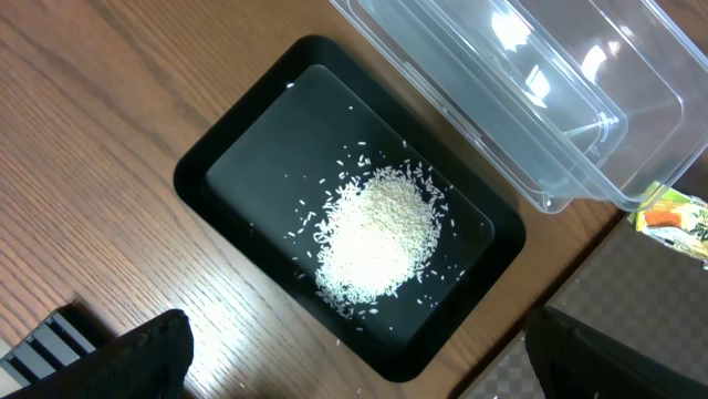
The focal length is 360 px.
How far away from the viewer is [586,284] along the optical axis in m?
0.366

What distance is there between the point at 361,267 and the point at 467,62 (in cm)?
20.1

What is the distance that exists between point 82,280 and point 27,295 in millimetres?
48

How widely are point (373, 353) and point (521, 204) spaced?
8.23 inches

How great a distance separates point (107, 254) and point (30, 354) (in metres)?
0.098

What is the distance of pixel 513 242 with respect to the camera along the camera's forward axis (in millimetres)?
351

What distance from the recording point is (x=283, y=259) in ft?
1.112

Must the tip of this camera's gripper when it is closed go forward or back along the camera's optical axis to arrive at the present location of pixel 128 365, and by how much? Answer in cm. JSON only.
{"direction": "back", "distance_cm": 2.5}

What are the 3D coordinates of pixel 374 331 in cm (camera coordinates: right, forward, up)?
(1.7, 34.4, -12.6)

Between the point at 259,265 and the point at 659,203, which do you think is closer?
the point at 259,265

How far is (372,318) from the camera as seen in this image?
0.344 metres

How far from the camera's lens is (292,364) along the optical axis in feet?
1.104

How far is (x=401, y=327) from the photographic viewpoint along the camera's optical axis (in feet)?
1.137

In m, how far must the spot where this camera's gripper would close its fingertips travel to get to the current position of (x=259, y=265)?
0.247

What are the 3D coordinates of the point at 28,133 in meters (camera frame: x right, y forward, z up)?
(-0.300, 0.324, 0.061)

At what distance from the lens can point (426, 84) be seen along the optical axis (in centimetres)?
36.0

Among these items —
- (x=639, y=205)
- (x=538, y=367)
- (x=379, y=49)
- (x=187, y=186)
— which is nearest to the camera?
(x=538, y=367)

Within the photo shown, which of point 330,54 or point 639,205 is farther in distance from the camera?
point 330,54

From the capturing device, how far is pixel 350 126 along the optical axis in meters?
0.351

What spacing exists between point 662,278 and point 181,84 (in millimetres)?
525

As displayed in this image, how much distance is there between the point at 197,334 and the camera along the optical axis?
33.0cm

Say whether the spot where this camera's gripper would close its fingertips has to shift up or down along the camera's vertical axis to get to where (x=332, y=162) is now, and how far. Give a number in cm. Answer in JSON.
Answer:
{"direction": "up", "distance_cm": 7.0}

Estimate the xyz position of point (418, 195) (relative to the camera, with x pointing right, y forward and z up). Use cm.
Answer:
(6.1, 35.4, 0.5)

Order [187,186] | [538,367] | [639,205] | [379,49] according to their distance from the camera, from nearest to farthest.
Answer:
[538,367], [639,205], [187,186], [379,49]

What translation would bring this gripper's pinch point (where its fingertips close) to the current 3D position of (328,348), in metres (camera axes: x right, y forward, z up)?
(-0.026, 0.245, -0.107)

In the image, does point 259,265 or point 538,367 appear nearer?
point 538,367

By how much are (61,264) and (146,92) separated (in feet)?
0.572
